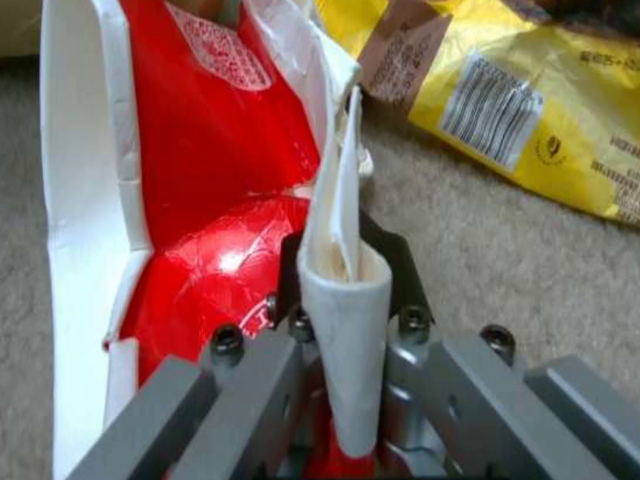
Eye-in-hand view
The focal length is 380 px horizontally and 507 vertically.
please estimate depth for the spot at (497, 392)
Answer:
7 centimeters.
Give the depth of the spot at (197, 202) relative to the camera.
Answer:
13 centimeters.
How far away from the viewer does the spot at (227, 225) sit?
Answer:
13 centimeters.
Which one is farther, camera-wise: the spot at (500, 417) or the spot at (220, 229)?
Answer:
The spot at (220, 229).
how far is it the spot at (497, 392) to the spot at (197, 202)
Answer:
10 centimeters.
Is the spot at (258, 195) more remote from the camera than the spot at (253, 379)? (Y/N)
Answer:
Y.
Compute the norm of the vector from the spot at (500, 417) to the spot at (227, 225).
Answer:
10 centimeters.
